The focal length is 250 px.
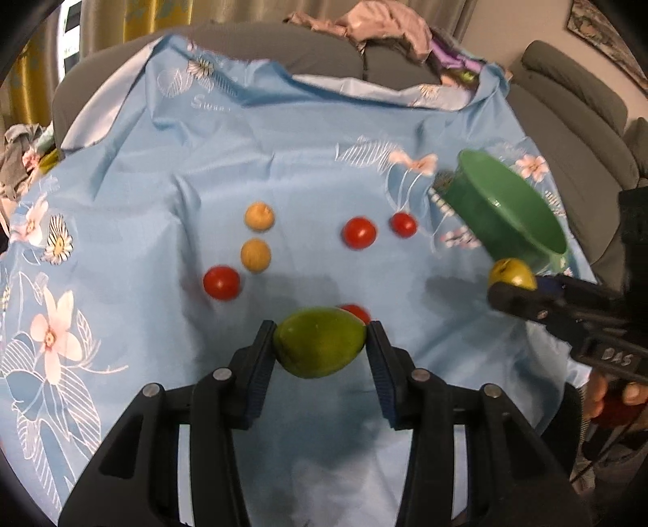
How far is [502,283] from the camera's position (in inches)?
4.81

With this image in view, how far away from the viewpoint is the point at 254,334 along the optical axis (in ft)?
0.560

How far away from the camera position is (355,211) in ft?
0.889

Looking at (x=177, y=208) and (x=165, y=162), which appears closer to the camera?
(x=177, y=208)

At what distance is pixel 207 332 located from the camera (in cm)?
14.7

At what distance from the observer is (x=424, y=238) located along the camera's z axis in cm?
26.8

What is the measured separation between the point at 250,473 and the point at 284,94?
0.592 metres

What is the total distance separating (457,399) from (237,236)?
0.212 metres

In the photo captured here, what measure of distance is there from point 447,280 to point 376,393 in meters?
0.141

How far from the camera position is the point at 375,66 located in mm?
486

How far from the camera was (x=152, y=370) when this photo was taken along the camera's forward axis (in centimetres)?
13.3

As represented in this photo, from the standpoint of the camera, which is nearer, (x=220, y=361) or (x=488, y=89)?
(x=220, y=361)

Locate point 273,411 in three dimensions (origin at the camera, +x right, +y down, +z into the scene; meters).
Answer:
(-0.034, 0.095, 0.139)

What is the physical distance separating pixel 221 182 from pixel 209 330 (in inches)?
6.49

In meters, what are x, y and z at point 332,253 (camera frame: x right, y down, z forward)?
(0.007, -0.011, 0.231)

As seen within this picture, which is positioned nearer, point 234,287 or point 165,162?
point 234,287

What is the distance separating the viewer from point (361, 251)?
0.239 metres

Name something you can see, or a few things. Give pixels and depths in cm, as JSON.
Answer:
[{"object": "blue floral cloth", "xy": [141, 243], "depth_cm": 17.1}, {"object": "green fruit", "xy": [318, 343], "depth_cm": 9.6}, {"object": "grey sofa", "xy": [324, 61], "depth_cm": 43.4}]
